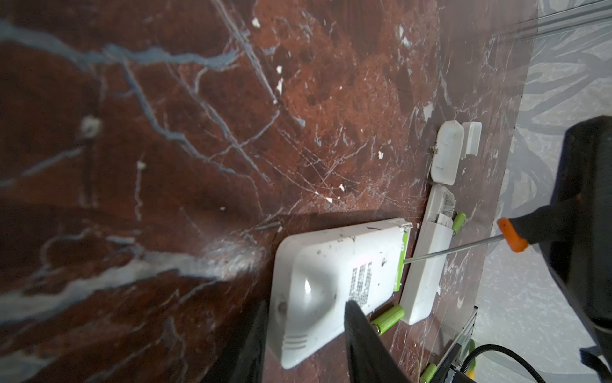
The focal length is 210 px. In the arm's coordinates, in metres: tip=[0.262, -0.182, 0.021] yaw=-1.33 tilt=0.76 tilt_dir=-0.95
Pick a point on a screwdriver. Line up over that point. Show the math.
Screwdriver: pixel (545, 225)
Spot straight below the gripper: (303, 315)
Offset right in the picture ~ 0.127 m
Offset up in the picture ~ 0.025 m
Picture right, in the arm's axes = (cos(yaw), sin(yaw)) = (cos(-1.33), sin(-1.33)) = (0.238, -0.971)
Picture up, in the arm's axes = (-sin(yaw), cos(yaw)) = (0.971, 0.238)
Move = offset right * picture right + offset up * picture up = 0.127 * (0.238, -0.971) + 0.025 * (0.971, 0.238) = (0.055, -0.117) m
New position = tip + move = (0.262, -0.182) + (0.055, -0.117) = (0.317, -0.299) m
Distance to move = sqrt(0.055**2 + (-0.117)**2) = 0.129 m
Lined up before moving (within 0.02 m)? 0.129 >= 0.02, so no
